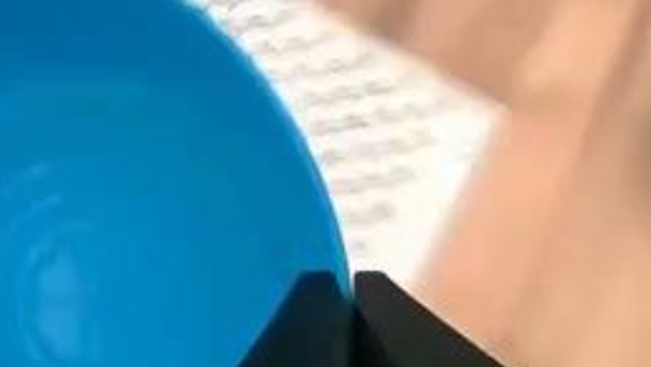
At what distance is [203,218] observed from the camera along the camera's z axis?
0.146 metres

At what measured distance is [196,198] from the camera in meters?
0.145

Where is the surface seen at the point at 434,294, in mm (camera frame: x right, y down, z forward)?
(54, 56, 415)

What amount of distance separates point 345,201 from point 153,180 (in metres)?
0.132

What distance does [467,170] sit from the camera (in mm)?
288

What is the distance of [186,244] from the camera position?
148 millimetres

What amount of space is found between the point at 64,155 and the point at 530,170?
34.6cm

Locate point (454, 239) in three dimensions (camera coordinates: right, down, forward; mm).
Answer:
(66, 29, 430)

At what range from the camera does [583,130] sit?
1.562 feet

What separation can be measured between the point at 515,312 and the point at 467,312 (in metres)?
0.026

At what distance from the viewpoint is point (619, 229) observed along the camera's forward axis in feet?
1.489

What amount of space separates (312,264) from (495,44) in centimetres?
39.2

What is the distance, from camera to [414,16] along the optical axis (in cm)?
48.3

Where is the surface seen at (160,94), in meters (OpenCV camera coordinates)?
(-0.029, -0.016, 0.143)

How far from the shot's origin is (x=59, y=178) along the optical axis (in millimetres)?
152

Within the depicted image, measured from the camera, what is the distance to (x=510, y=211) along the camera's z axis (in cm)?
44.4

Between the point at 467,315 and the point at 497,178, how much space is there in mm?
80

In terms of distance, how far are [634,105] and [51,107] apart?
41.5 centimetres
